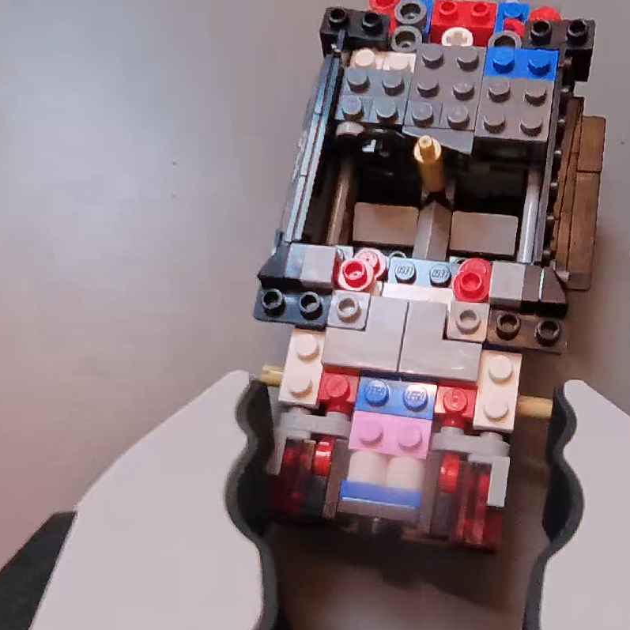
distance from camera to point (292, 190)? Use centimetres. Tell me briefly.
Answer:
Roughly 14.7 cm.
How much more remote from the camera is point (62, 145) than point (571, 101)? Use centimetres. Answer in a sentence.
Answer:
That's about 2.3 cm.
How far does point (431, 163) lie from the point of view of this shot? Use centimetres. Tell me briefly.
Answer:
Roughly 14.2 cm from the viewpoint.
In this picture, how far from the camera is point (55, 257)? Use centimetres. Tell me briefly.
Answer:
Approximately 16.3 cm.
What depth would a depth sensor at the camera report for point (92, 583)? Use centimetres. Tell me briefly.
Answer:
Estimated at 7.8 cm.
